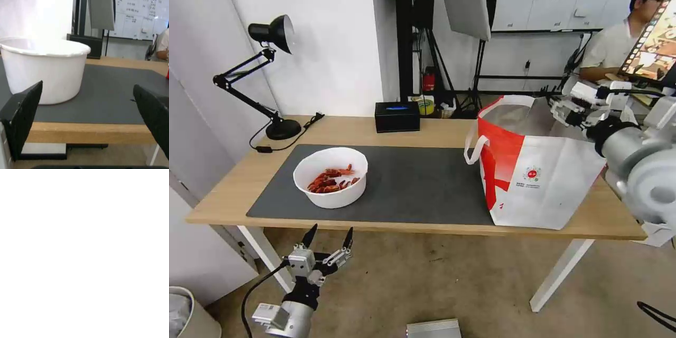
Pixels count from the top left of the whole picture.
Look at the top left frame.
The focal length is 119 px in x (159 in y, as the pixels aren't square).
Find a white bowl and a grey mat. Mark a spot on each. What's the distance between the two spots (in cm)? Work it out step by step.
White bowl: at (44, 68), depth ≈ 23.1 cm
Grey mat: at (107, 92), depth ≈ 35.9 cm
Difference in the image plane ≈ 16.0 cm
Depth difference = 35.9 - 23.1 = 12.8 cm
Total distance = √(difference in the image plane² + depth difference²) = √(16.0² + 12.8²) = 20.5 cm
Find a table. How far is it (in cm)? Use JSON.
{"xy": [88, 132], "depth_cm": 23.3}
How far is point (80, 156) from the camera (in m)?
1.236
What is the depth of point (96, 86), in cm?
39.2
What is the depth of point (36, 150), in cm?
114.3
